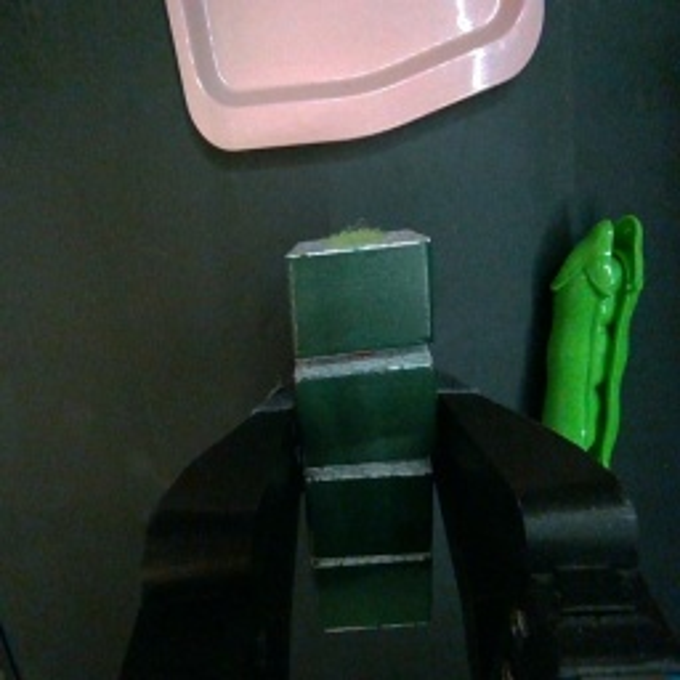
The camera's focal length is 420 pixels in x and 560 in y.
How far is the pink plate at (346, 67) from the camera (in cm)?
17.6
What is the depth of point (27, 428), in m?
0.208
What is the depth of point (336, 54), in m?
0.176
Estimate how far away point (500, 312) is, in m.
0.200
